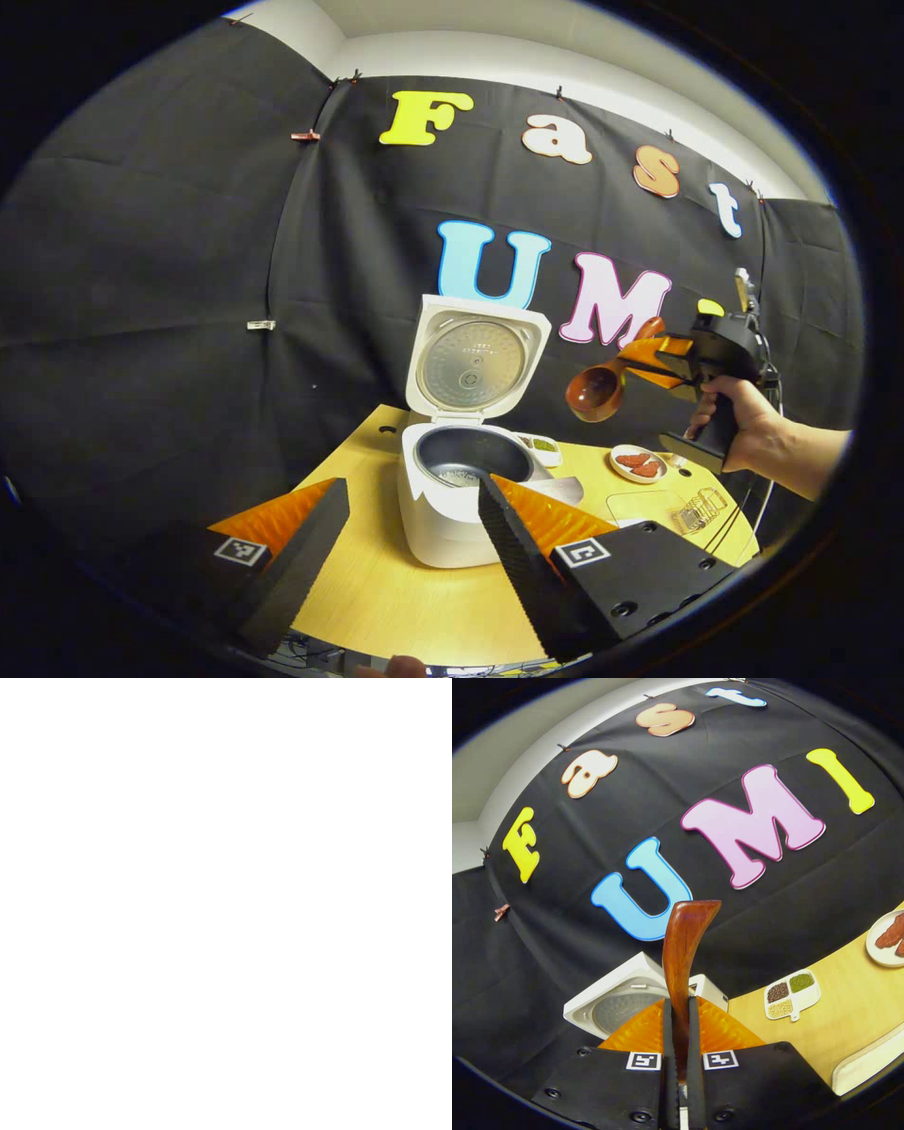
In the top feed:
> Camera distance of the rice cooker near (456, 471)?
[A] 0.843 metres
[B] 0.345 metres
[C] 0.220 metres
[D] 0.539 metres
D
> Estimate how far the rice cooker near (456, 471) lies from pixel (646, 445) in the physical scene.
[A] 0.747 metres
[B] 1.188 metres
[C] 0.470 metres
A
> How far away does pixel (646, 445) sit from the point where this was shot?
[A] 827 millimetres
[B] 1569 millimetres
A
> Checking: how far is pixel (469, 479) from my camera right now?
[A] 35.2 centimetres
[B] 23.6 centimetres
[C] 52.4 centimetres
C
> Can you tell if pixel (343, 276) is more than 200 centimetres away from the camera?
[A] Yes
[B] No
B
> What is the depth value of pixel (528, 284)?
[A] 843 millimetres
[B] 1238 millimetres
A
